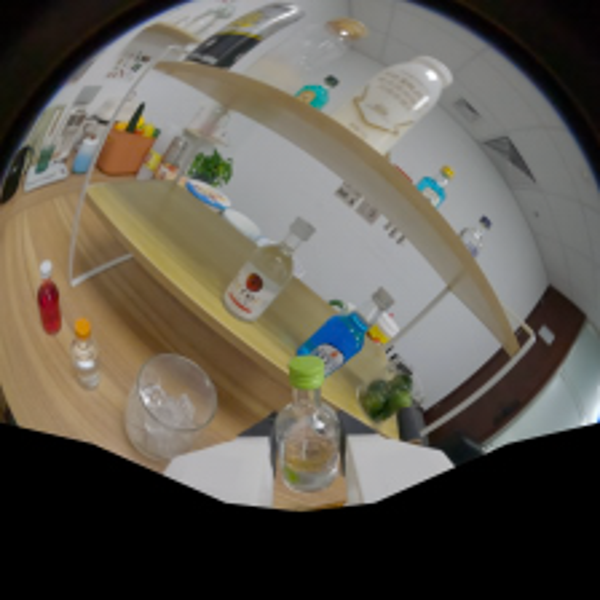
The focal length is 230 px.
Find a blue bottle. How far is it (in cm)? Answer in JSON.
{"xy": [341, 338], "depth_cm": 19.0}
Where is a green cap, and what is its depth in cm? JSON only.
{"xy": [304, 370], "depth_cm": 9.2}
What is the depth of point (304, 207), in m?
1.827
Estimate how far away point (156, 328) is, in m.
0.305
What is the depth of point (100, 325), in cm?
22.9
